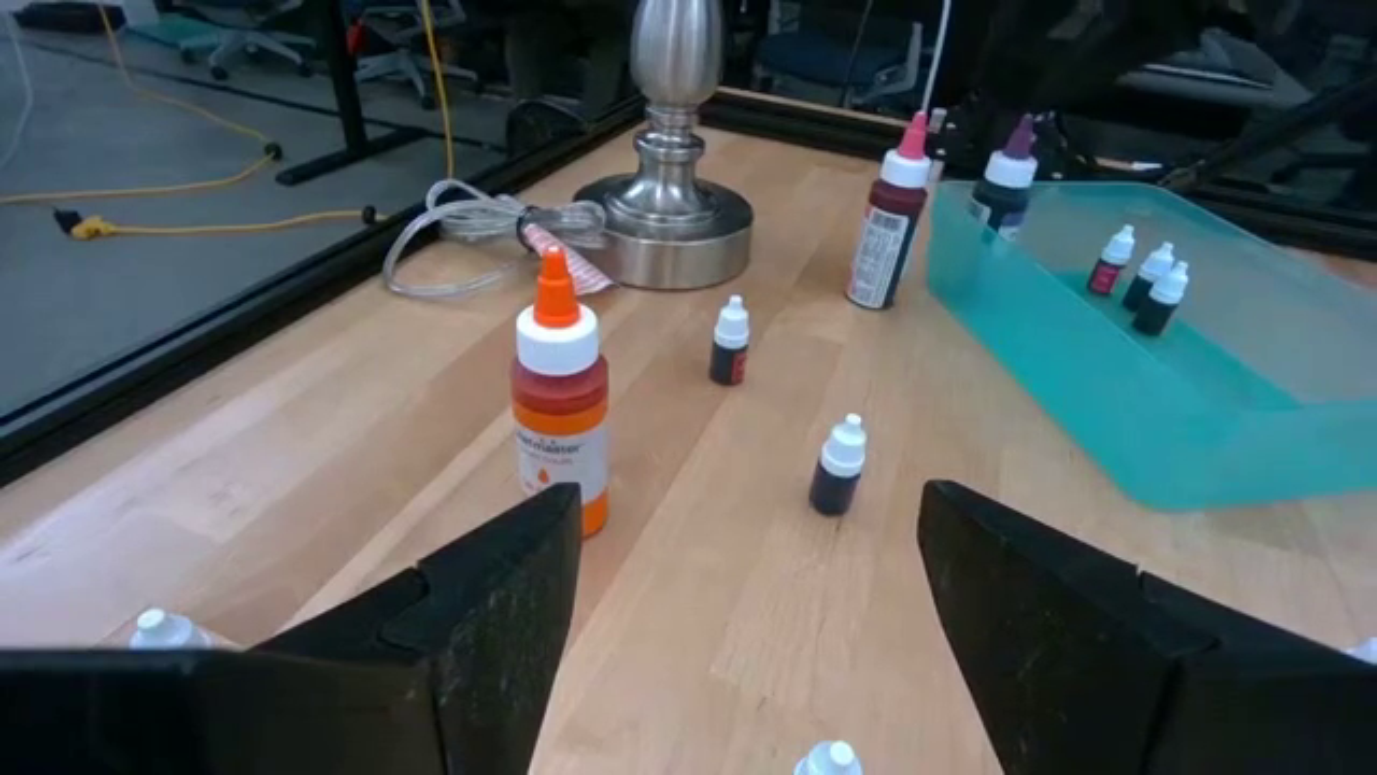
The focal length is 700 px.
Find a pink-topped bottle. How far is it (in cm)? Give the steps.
Location: (900, 186)
Opposite edges: (864, 306), (922, 115)
Size in the image = sqrt((922 - 864)^2 + (306 - 115)^2) = 200 px
Actual size: about 11.9 cm
Distance from the camera = focal length * actual size / size in the image = 700 * 11.9 / 200 = 41.6 cm
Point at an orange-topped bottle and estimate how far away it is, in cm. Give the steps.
Location: (556, 367)
Opposite edges: (513, 391), (607, 391)
Size in the image = 607 - 513 = 94 px
Actual size: about 3.3 cm
Distance from the camera = focal length * actual size / size in the image = 700 * 3.3 / 94 = 24.6 cm
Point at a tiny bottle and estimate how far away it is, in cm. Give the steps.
Location: (734, 319)
Opposite edges: (725, 384), (735, 295)
Size in the image = sqrt((735 - 725)^2 + (384 - 295)^2) = 90 px
Actual size: about 4.9 cm
Distance from the camera = focal length * actual size / size in the image = 700 * 4.9 / 90 = 38.1 cm
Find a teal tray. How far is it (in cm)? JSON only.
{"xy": [1216, 410], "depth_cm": 28.6}
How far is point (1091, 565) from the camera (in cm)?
7.5
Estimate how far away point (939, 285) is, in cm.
47.4
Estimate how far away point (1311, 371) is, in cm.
42.6
